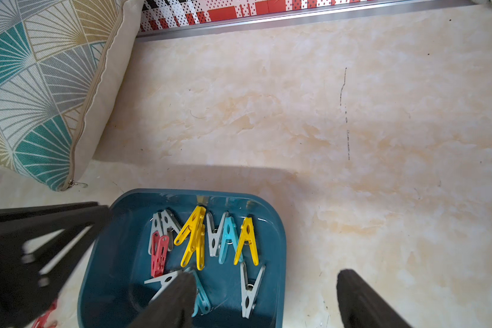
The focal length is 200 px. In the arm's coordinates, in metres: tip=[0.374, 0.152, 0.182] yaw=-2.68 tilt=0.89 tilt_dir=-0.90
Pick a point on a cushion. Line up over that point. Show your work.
Cushion: pixel (54, 46)
Spot straight below the gripper: (297, 274)
Error right in the picture ≈ -0.324 m
Error up in the picture ≈ 0.283 m
Picture right, in the arm's axes = (cos(yaw), sin(yaw)) = (cos(-2.68), sin(-2.68)) = (-0.895, -0.445)
Picture up, in the arm's axes = (-sin(yaw), cos(yaw)) = (0.445, -0.895)
Move = error right × picture right + error up × picture up = -0.324 × (-0.895, -0.445) + 0.283 × (0.445, -0.895) = (0.416, -0.109) m
Target = tip + move = (0.374, 0.152) + (0.416, -0.109) = (0.790, 0.043) m
Length of the move = √(0.416² + (-0.109)²) = 0.430 m
Lined up before the move (within 0.02 m)? 0.430 ≥ 0.02, so no
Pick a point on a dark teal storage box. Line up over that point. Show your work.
Dark teal storage box: pixel (115, 294)
Spot straight below the gripper: (297, 274)
Error right in the picture ≈ -0.237 m
Error up in the picture ≈ -0.026 m
Picture right, in the arm's axes = (cos(yaw), sin(yaw)) = (cos(-2.68), sin(-2.68)) = (-0.895, -0.445)
Picture up, in the arm's axes = (-sin(yaw), cos(yaw)) = (0.445, -0.895)
Move = error right × picture right + error up × picture up = -0.237 × (-0.895, -0.445) + (-0.026) × (0.445, -0.895) = (0.201, 0.129) m
Target = tip + move = (0.374, 0.152) + (0.201, 0.129) = (0.575, 0.281) m
Length of the move = √(0.201² + 0.129²) = 0.239 m
Lined up before the move (within 0.02 m)? 0.239 ≥ 0.02, so no
